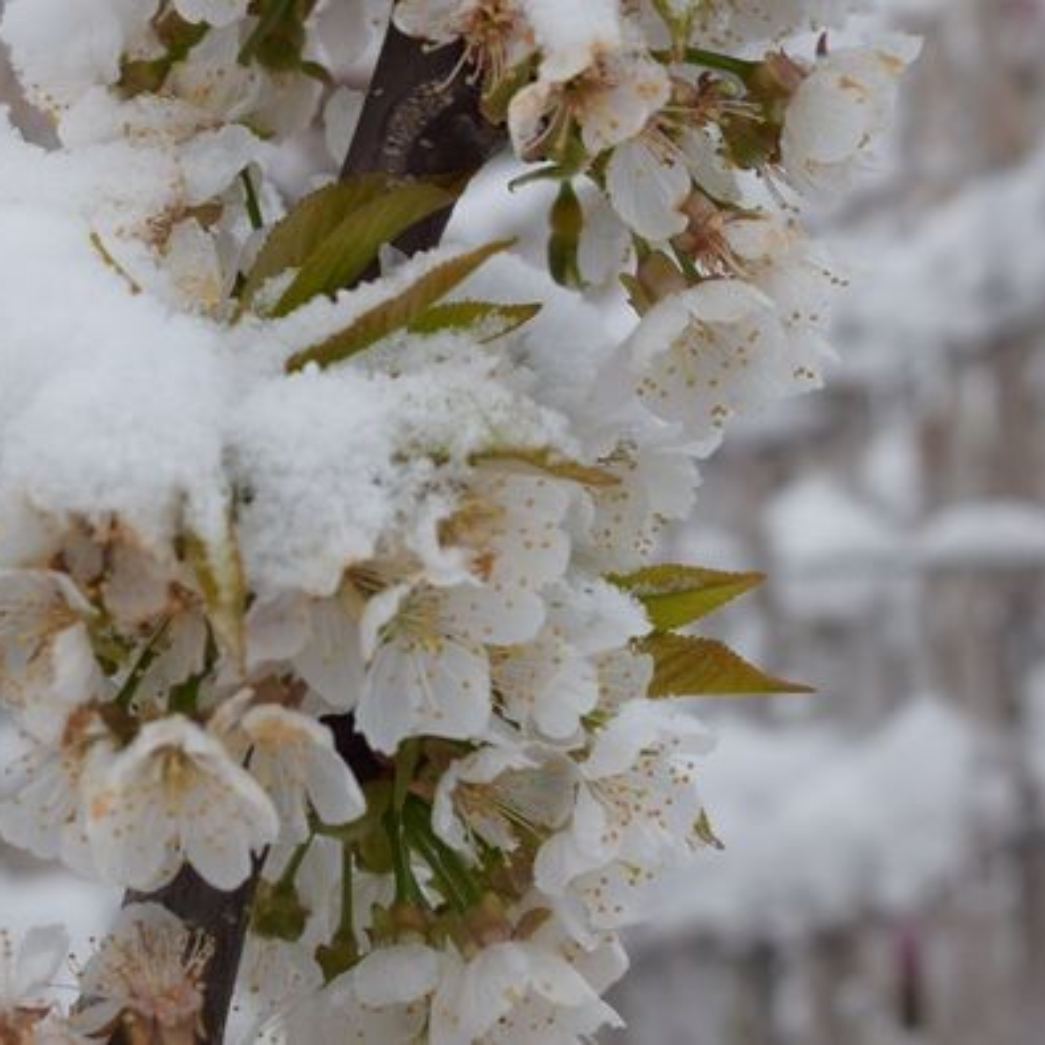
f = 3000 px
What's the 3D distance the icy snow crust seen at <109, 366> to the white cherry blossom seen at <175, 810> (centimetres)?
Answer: 6 centimetres
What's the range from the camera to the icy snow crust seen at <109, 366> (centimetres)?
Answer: 43 centimetres
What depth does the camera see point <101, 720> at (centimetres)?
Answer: 42 centimetres
